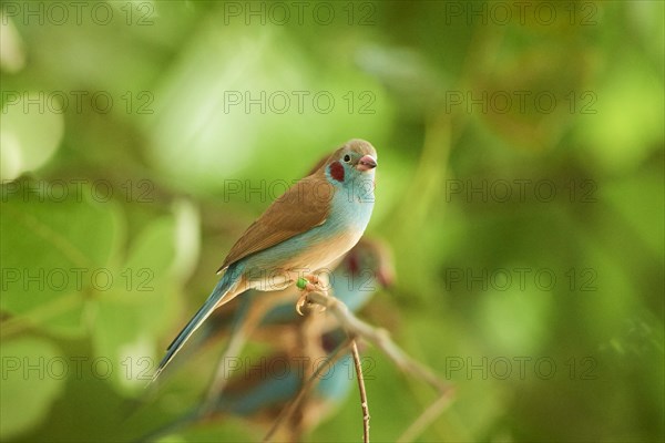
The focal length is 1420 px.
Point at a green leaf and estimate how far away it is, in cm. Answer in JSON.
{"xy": [139, 306], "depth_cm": 68.3}
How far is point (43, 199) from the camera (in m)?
0.616
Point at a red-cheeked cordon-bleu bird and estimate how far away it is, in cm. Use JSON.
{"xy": [297, 233], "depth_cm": 52.0}
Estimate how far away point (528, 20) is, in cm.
87.1
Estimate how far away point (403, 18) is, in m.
0.928
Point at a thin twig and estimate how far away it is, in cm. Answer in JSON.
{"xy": [376, 339], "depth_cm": 50.4}
